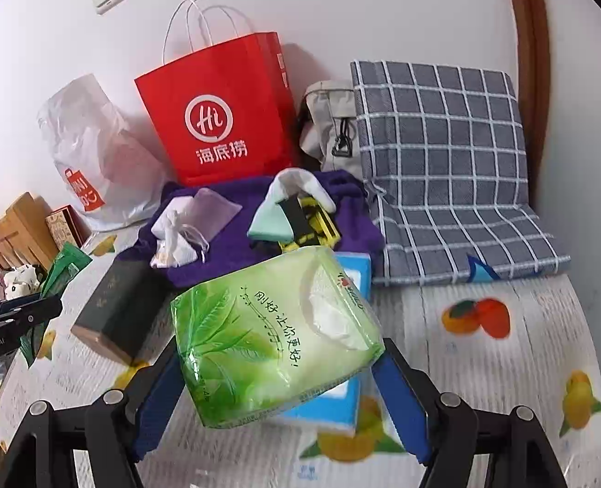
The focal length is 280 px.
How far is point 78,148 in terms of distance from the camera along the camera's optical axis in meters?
0.367

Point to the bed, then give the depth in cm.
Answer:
(484, 460), 14.5 cm

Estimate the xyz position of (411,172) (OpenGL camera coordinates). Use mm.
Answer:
(150, 97, -355)

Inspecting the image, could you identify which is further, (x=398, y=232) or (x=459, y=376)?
(x=398, y=232)

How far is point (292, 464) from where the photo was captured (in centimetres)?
18.1

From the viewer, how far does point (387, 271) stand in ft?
0.954

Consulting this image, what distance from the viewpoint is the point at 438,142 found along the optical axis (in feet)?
1.108

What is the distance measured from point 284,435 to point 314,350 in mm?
166

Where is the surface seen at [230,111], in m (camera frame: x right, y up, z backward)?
(-0.106, 0.211, -0.403)

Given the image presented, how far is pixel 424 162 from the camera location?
34.8 cm

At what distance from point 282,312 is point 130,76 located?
2.128ft

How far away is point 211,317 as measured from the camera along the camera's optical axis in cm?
10.0

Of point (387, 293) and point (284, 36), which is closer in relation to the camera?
point (387, 293)

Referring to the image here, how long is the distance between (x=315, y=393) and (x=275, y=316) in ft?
0.105

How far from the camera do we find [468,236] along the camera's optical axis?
0.310 meters

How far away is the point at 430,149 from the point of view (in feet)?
1.120

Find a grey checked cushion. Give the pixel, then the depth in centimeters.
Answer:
(443, 160), 34.5 centimeters

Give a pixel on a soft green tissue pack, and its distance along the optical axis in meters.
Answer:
(277, 335), 0.096 meters

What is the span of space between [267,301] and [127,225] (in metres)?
0.545

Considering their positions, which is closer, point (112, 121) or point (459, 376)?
point (459, 376)
